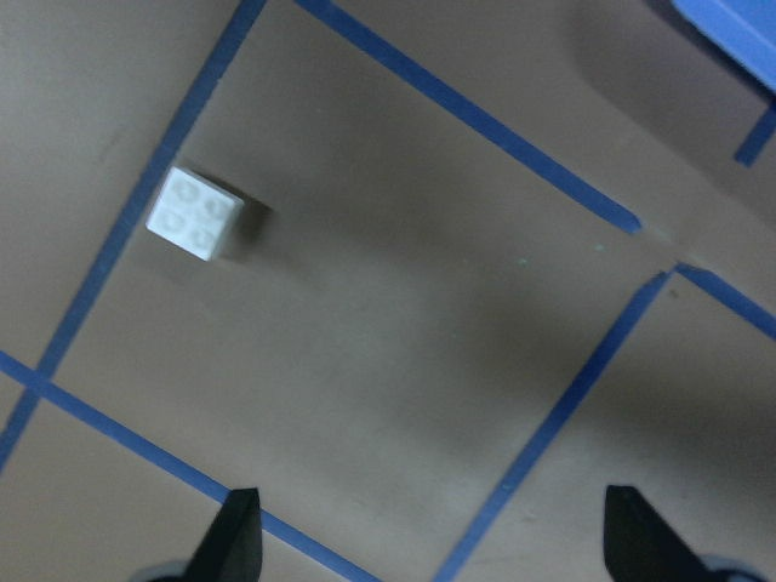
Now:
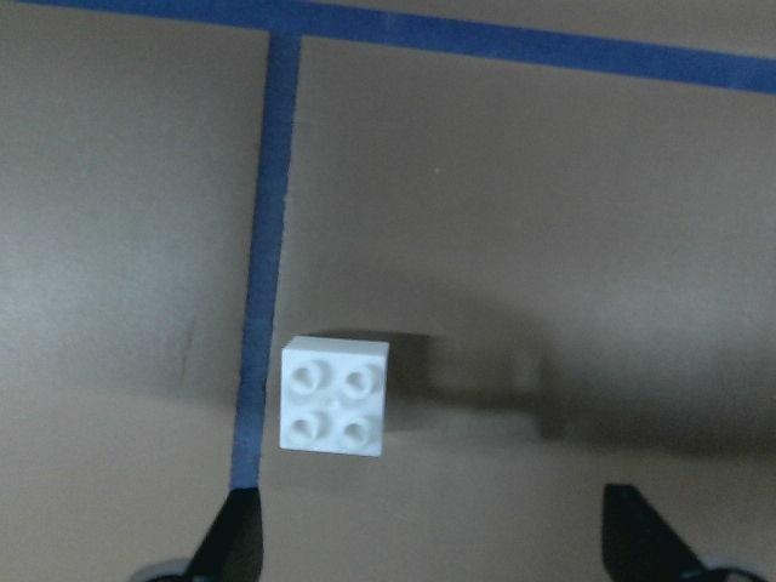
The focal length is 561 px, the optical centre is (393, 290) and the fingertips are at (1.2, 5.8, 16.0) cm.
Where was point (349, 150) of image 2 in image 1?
[272, 72]
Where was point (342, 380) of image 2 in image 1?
[202, 203]
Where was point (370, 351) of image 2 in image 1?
[228, 196]
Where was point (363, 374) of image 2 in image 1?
[216, 204]
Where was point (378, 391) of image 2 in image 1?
[221, 220]
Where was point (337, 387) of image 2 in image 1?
[197, 206]
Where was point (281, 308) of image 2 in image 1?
[185, 147]
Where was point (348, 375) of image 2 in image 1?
[207, 201]
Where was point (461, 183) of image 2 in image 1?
[330, 125]
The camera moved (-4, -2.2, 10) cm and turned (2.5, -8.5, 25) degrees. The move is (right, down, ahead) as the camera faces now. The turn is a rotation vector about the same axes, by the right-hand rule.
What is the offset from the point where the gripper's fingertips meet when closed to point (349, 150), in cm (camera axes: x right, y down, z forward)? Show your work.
Match in image 1: (272, 72)
Lens distortion: small
With the camera's turn undone = (272, 72) rotated by (-2.5, 8.5, -25) degrees = (284, 156)
Shift in x = 284 - 349 = -65 px
Pixels from centre = 284 - 393 = -109 px
Depth = (focal length · move right - pixels from centre · move ahead) / shift = (561 · (-4) - (-109) · 10) / (-65) = (-2244 - (-1090)) / (-65) = -1154 / (-65) = 17.8 cm
Right of the camera = (x - centre x) · depth / focal length = (349 - 393) · 17.8 / 561 = -1.4 cm
Down from the camera = (y - centre y) · depth / focal length = (150 - 290) · 17.8 / 561 = -4.4 cm
Offset = (right, down, depth) - fingertips = (-1.4, -4.4, 17.8) - (1.2, 5.8, 16.0) = (-2.6, -10.2, 1.8) cm
Between the fingers? no
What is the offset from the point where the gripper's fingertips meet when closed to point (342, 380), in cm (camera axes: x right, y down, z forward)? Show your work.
Match in image 1: (202, 203)
Lens distortion: small
With the camera's turn undone = (202, 203) rotated by (-2.5, 8.5, -25) degrees = (276, 298)
Shift in y = 298 - 380 = -82 px
Pixels from centre = 298 - 290 = 8 px
Depth = (focal length · move down - pixels from centre · move ahead) / shift = (561 · (-2.2) - 8 · 10) / (-82) = (-1234.2 - 80) / (-82) = -1314.2 / (-82) = 16.0 cm
Right of the camera = (x - centre x) · depth / focal length = (342 - 393) · 16.0 / 561 = -1.5 cm
Down from the camera = (y - centre y) · depth / focal length = (380 - 290) · 16.0 / 561 = 2.6 cm
Offset = (right, down, depth) - fingertips = (-1.5, 2.6, 16.0) - (1.2, 5.8, 16.0) = (-2.7, -3.2, 0.0) cm
Between the fingers? no
